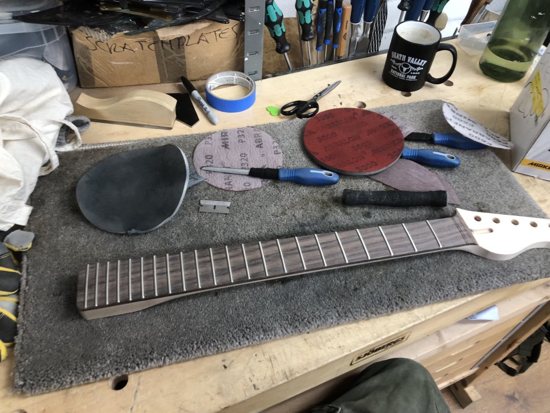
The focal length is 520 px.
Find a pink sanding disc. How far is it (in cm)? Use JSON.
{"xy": [237, 157], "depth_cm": 80.4}
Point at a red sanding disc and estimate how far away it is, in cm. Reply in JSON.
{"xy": [353, 141], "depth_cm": 82.9}
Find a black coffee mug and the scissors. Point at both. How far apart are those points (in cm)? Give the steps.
Black coffee mug: pixel (414, 56), depth ≈ 89.1 cm
Scissors: pixel (306, 104), depth ≈ 88.4 cm
Gap across the image ≈ 20.2 cm
Depth gap = 89.1 − 88.4 = 0.7 cm
Distance = √(gap across the image² + depth gap²) = √(20.2² + 0.7²) = 20.2 cm
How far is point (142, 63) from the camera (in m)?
0.882
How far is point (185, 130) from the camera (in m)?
0.849
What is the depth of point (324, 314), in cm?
65.0
